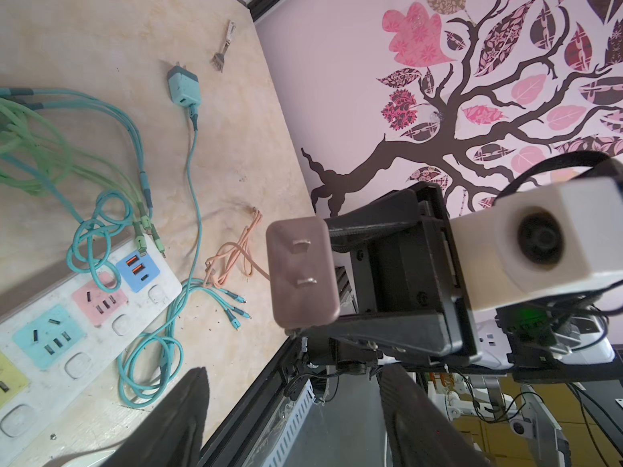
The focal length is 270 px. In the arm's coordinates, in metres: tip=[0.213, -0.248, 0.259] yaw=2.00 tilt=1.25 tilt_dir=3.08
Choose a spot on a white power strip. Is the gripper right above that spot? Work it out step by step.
White power strip: at (28, 358)
Spot straight below the gripper: (51, 391)
Error right in the picture: about -0.022 m
Error up in the picture: about 0.019 m
Picture right, in the arm's axes = (cos(yaw), sin(yaw)) = (cos(2.00), sin(2.00)) = (-0.416, 0.909)
Picture up, in the arm's axes = (-sin(yaw), cos(yaw)) = (-0.909, -0.416)
Move = error right * picture right + error up * picture up = -0.022 * (-0.416, 0.909) + 0.019 * (-0.909, -0.416) = (-0.008, -0.028) m
New position = tip + move = (0.213, -0.248) + (-0.008, -0.028) = (0.205, -0.276) m
Distance to move = sqrt((-0.008)^2 + (-0.028)^2) = 0.029 m
Lined up (within 0.02 m)? 0.029 >= 0.02, so no
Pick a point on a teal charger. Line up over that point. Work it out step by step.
Teal charger: at (183, 85)
Spot straight below the gripper: (51, 391)
Error right in the picture: about 0.024 m
Error up in the picture: about 0.370 m
Picture right, in the arm's axes = (cos(yaw), sin(yaw)) = (cos(2.00), sin(2.00)) = (-0.416, 0.909)
Picture up, in the arm's axes = (-sin(yaw), cos(yaw)) = (-0.909, -0.416)
Move = error right * picture right + error up * picture up = 0.024 * (-0.416, 0.909) + 0.370 * (-0.909, -0.416) = (-0.346, -0.132) m
New position = tip + move = (0.213, -0.248) + (-0.346, -0.132) = (-0.133, -0.380) m
Distance to move = sqrt((-0.346)^2 + (-0.132)^2) = 0.370 m
Lined up before moving (within 0.02 m)? 0.370 >= 0.02, so no
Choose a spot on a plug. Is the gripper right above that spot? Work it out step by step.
Plug: at (302, 273)
Spot straight below the gripper: (51, 391)
Error right in the picture: about -0.003 m
Error up in the picture: about 0.036 m
Picture right, in the arm's axes = (cos(yaw), sin(yaw)) = (cos(2.00), sin(2.00)) = (-0.416, 0.909)
Picture up, in the arm's axes = (-sin(yaw), cos(yaw)) = (-0.909, -0.416)
Move = error right * picture right + error up * picture up = -0.003 * (-0.416, 0.909) + 0.036 * (-0.909, -0.416) = (-0.031, -0.018) m
New position = tip + move = (0.213, -0.248) + (-0.031, -0.018) = (0.182, -0.266) m
Distance to move = sqrt((-0.031)^2 + (-0.018)^2) = 0.036 m
Lined up (within 0.02 m)? 0.036 >= 0.02, so no
